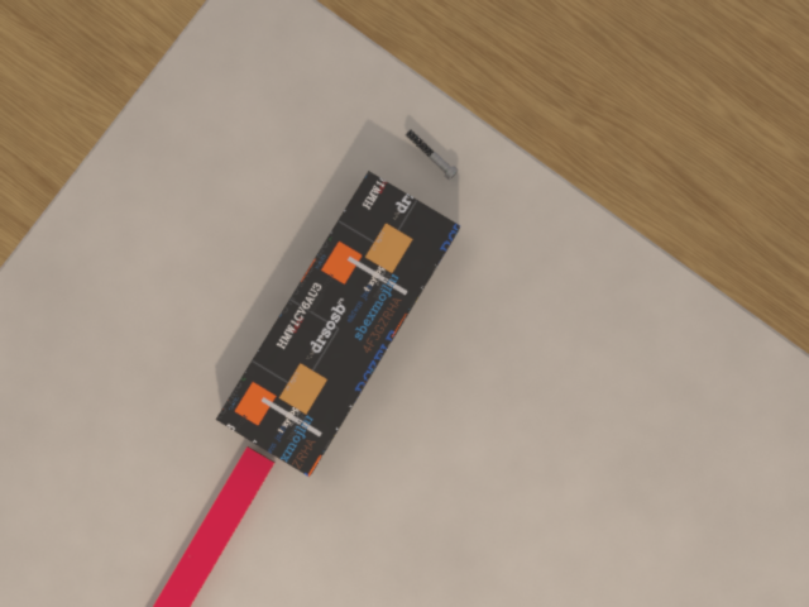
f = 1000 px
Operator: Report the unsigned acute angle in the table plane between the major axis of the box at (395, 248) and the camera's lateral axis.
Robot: About 59 degrees.
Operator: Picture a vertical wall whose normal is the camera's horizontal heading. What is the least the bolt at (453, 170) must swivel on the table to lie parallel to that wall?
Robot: About 44 degrees.
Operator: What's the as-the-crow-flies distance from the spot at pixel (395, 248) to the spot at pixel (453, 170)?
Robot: About 2.1 inches.
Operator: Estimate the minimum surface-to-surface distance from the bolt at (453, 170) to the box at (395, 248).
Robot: About 0.8 inches.
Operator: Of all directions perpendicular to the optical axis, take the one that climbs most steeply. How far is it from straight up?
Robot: About 86 degrees.
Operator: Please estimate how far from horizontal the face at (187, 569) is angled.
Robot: About 0 degrees.
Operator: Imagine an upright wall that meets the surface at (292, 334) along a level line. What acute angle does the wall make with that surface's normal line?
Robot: About 0 degrees.
